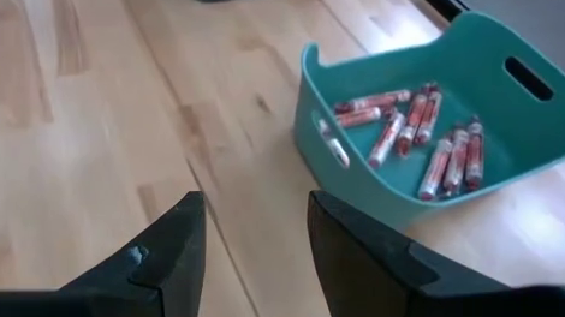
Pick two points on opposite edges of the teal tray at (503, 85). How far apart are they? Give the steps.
Actual size ≈ 20.9 cm
Edge pixels: (304, 157), (545, 58)
Size in pixels = √((545 − 304)² + (157 − 58)²) = 261 px
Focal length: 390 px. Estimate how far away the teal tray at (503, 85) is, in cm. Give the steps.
Depth = focal length × actual size ÷ size in pixels = 390 × 20.9 ÷ 261 = 31.2 cm
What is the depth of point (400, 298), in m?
0.063
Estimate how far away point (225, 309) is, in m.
0.248
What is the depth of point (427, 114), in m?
0.348
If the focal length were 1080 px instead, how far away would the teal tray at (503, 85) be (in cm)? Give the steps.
Depth = focal length × actual size ÷ size in pixels = 1080 × 20.9 ÷ 261 = 86.5 cm
